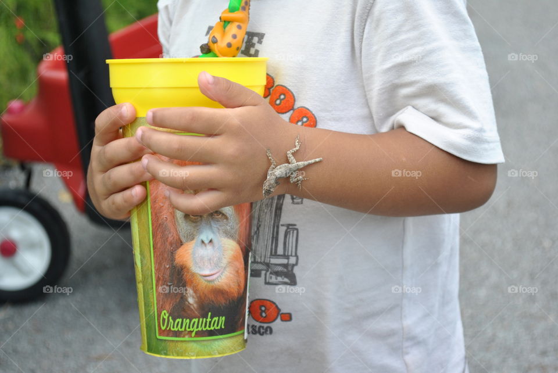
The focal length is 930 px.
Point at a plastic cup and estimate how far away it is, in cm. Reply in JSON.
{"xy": [181, 241], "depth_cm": 55.4}
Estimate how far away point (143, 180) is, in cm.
54.7
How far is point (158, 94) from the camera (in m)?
0.529
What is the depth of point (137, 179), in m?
0.547
